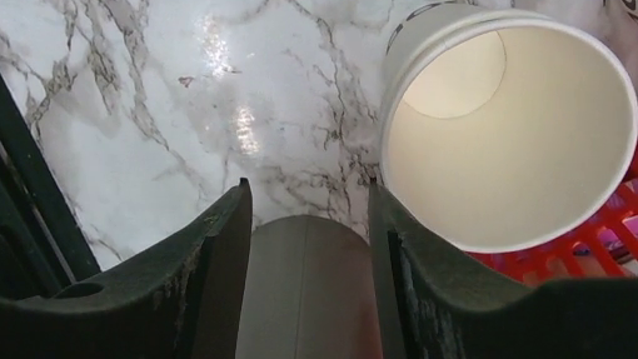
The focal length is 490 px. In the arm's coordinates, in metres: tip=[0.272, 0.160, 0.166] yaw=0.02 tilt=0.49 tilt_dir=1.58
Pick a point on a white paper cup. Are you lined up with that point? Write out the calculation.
White paper cup: pixel (477, 125)
Spot straight below the gripper: (316, 70)
Gap right in the image ≈ 0.090 m
Gap up in the image ≈ -0.026 m
Image right, in the arm's axes = (cos(yaw), sin(yaw)) = (cos(0.02), sin(0.02)) = (1.000, 0.020)
Image up, in the arm's axes = (-sin(yaw), cos(yaw)) = (-0.020, 1.000)
Move = gap right × image right + gap up × image up = 0.090 × (1.000, 0.020) + (-0.026) × (-0.020, 1.000) = (0.091, -0.024) m
Target = tip + move = (0.272, 0.160) + (0.091, -0.024) = (0.363, 0.136) m
Length of the move = √(0.091² + (-0.024)²) = 0.094 m
Lined up (within 0.02 m)? 0.094 ≥ 0.02, so no
